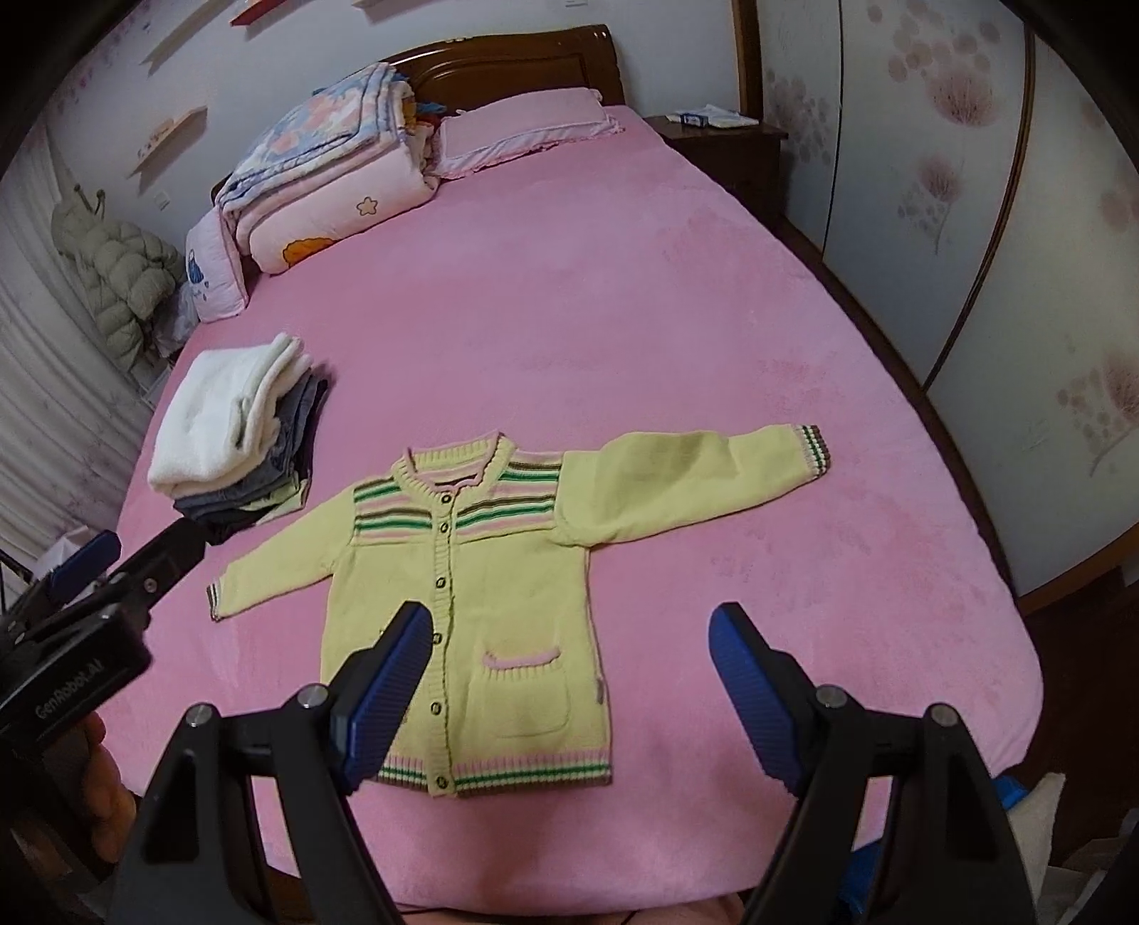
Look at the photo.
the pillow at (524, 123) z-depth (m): 1.009
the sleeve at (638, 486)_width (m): 0.089
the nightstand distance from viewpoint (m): 1.150
